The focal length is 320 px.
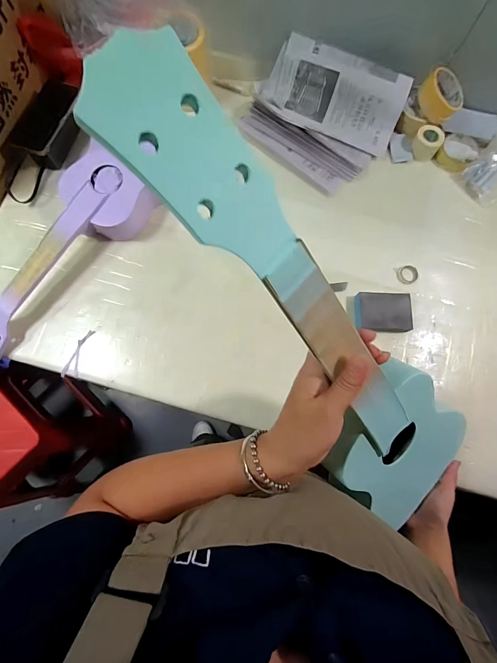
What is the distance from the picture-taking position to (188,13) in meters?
0.57

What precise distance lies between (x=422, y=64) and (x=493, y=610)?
195.3 centimetres

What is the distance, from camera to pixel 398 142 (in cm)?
69.8

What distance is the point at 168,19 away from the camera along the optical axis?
562 millimetres

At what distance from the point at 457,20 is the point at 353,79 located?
0.18 meters

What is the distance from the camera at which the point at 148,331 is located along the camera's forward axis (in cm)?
59.5

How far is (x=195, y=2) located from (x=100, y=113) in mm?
759

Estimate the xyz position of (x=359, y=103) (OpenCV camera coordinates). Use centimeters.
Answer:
(23.4, -48.0, 66.9)

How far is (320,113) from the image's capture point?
68.0 cm

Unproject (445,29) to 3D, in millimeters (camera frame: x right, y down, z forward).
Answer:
(363, -556, 586)

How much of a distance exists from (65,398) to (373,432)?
4.223ft

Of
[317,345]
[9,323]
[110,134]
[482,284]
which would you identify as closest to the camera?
[110,134]

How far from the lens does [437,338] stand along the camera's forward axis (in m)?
0.60

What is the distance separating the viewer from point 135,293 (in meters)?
0.60

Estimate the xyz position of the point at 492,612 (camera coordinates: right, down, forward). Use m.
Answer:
(1.019, 1.172, 1.328)

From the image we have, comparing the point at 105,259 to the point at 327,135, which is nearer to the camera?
the point at 105,259

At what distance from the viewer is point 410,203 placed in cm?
64.0

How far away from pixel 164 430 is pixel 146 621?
1184 millimetres

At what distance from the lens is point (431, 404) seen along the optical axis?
375mm

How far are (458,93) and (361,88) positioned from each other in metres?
0.20

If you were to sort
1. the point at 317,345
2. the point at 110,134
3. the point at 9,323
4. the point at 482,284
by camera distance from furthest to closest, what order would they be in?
the point at 482,284 > the point at 9,323 > the point at 317,345 > the point at 110,134

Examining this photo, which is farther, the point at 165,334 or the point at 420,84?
the point at 420,84

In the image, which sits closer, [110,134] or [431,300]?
[110,134]
